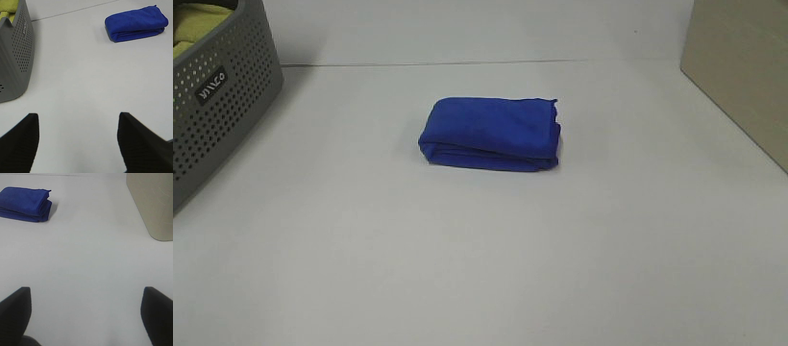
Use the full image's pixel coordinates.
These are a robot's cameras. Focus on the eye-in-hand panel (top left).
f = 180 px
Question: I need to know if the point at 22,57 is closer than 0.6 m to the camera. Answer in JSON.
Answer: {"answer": true}

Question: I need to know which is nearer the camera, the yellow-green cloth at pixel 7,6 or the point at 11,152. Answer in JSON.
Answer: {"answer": "point at 11,152"}

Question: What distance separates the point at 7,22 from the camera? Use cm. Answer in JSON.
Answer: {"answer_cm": 32.6}

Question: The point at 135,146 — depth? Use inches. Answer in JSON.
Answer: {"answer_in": 3.7}

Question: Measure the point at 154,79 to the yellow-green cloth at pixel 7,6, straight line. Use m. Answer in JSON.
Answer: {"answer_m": 0.426}

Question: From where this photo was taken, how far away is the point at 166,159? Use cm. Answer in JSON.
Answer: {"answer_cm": 7.0}

